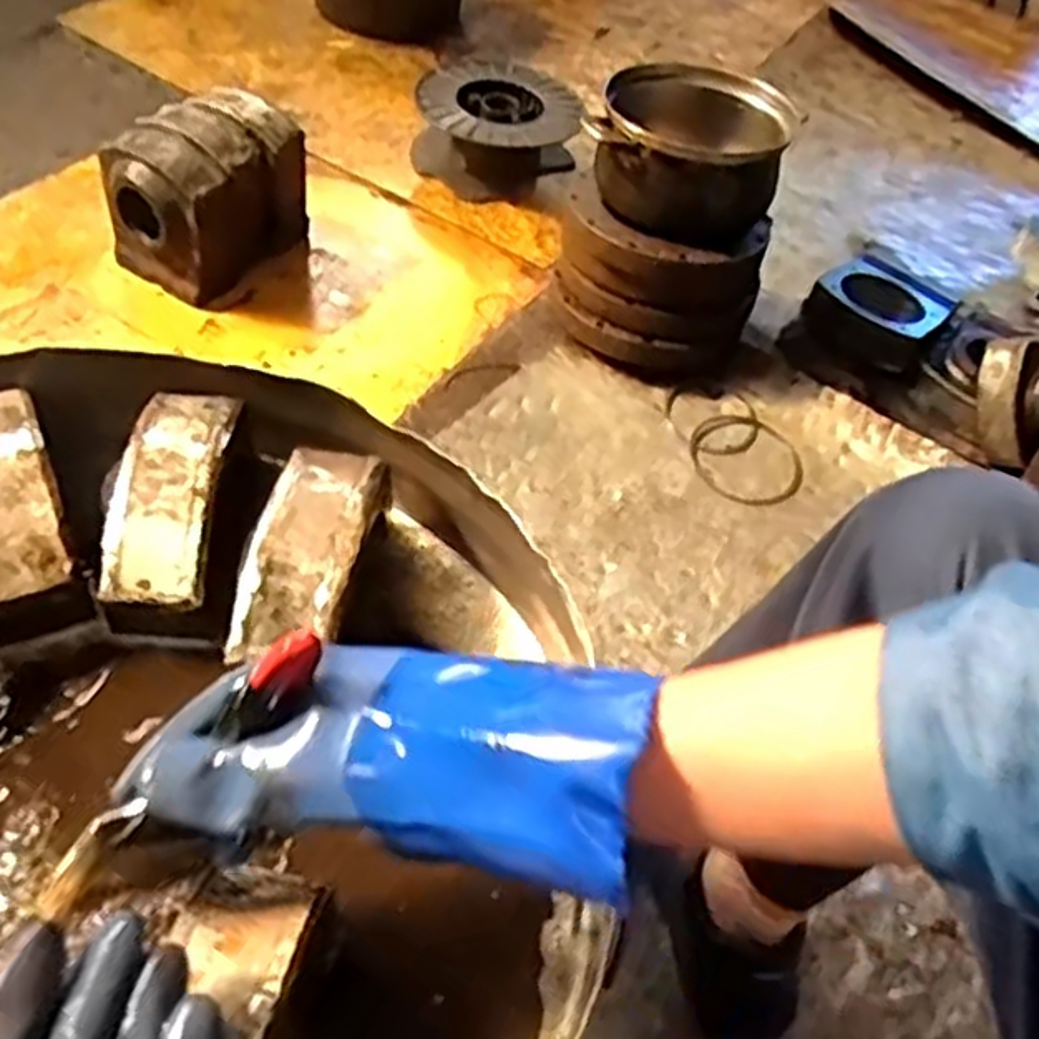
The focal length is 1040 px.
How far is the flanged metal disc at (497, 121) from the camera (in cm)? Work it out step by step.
Edges: (419, 132), (580, 132)
Real size: about 20.8 cm
Apparent size = 580 - 419 = 161 px
Distance = focal length * real size / apparent size = 1040 * 20.8 / 161 = 134.4 cm
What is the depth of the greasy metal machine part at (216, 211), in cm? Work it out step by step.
Edges: (210, 90), (208, 308)
Real size: about 25.2 cm
Apparent size = sqrt((210 - 208)^2 + (308 - 90)^2) = 218 px
Distance = focal length * real size / apparent size = 1040 * 25.2 / 218 = 120.2 cm
